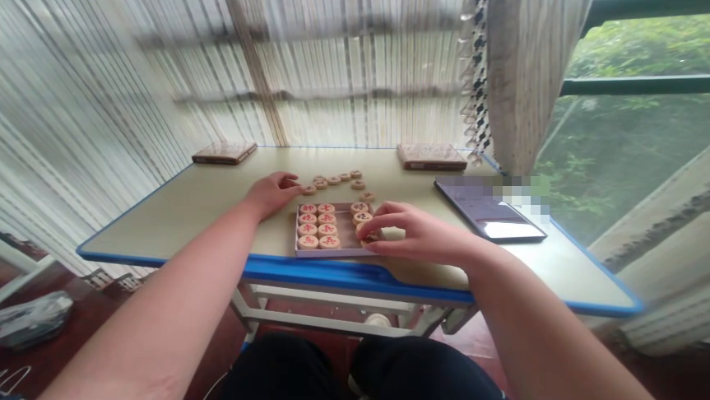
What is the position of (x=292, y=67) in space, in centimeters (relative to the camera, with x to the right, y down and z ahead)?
(-12.1, -33.3, 44.7)

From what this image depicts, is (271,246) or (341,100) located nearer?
(271,246)

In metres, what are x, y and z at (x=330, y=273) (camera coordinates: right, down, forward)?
(-0.034, 0.116, 0.321)

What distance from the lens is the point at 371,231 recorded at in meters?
0.33

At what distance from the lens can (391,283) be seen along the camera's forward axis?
32.5 centimetres

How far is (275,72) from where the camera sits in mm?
478

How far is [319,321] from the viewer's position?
792 mm

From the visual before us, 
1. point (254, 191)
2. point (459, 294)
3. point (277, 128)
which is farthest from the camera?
point (277, 128)

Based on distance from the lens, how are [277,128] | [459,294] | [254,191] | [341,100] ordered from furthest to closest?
[277,128], [341,100], [254,191], [459,294]

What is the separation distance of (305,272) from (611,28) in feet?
13.44

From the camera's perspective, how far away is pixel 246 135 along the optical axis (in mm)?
611

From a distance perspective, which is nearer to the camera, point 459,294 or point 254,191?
point 459,294

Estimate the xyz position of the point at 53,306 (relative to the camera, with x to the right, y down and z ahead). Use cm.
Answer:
(-121.9, 58.2, 86.5)

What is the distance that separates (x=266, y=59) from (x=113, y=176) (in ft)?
1.87

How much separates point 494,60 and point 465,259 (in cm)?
36.3

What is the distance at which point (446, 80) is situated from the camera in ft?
1.67

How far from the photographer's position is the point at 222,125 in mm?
575

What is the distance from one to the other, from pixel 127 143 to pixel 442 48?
0.70 meters

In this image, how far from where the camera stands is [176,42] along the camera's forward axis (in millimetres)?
397

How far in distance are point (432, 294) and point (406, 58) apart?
0.49 m

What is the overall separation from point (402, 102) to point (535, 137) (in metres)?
0.24

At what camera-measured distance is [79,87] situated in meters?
0.39
